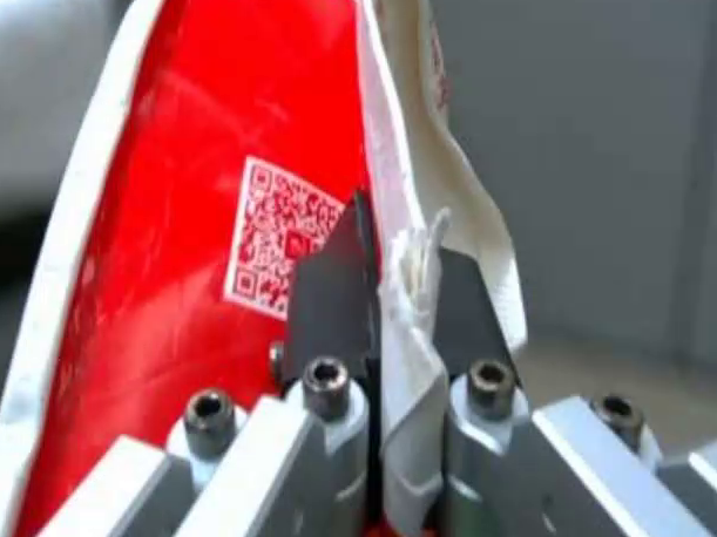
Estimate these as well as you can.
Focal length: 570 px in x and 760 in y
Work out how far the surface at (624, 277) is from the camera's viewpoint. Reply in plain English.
That's 1.166 m.
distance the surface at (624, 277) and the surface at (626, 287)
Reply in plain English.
My estimate is 0.016 m.
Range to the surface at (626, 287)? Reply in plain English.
That's 1.169 m.
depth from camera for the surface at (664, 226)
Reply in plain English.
Around 1.115 m.
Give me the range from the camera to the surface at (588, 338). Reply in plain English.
Approximately 1.221 m.
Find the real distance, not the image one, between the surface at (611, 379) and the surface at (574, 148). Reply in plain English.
0.355 m or so.
